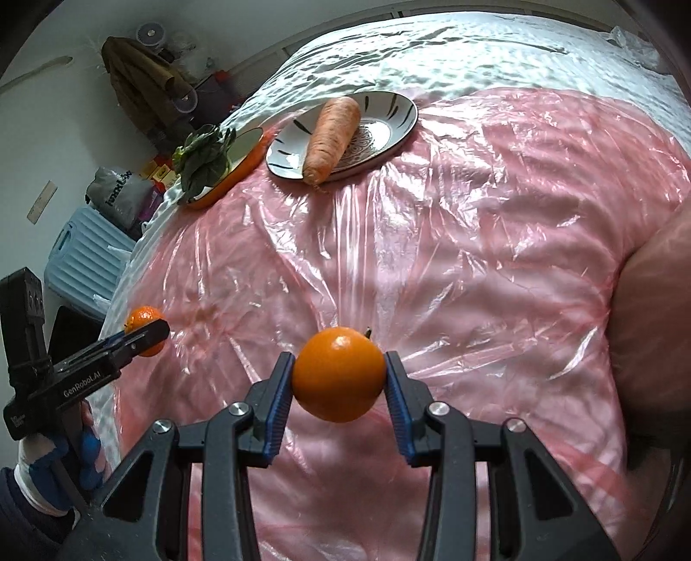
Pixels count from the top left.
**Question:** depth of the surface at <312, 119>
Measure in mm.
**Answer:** Around 329 mm.

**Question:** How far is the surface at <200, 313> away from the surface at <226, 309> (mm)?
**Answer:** Around 36 mm.

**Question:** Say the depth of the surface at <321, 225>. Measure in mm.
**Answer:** Around 215 mm.

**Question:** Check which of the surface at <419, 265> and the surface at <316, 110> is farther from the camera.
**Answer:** The surface at <316, 110>.

